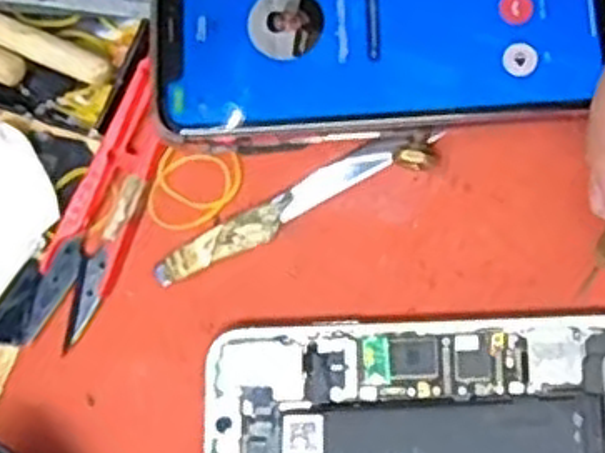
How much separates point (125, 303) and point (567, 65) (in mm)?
165

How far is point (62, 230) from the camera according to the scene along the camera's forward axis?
0.33 metres

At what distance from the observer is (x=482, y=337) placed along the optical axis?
30.0cm

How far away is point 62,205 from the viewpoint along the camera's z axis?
1.115 feet

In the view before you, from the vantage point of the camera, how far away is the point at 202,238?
0.33m

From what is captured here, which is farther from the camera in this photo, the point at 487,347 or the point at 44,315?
the point at 44,315

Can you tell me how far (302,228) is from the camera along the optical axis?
0.32m

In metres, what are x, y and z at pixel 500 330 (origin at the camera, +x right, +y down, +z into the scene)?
(0.063, 0.033, 0.299)

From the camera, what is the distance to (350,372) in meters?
0.31

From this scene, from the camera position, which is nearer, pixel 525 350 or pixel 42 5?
pixel 525 350

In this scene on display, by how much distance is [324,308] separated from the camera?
12.35 inches

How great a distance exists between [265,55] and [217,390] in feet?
0.36

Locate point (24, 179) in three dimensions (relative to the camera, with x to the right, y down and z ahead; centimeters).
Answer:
(-9.3, -1.7, 33.7)

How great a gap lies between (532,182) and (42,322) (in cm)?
16.9

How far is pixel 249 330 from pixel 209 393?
23mm

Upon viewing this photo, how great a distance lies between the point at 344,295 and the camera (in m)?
0.31

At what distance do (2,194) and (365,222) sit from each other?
0.12 metres

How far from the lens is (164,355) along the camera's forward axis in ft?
1.06

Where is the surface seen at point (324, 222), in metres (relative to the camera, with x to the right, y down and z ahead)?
(0.008, -0.002, 0.321)

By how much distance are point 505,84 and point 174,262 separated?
0.12 m

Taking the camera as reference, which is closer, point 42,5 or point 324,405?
point 324,405
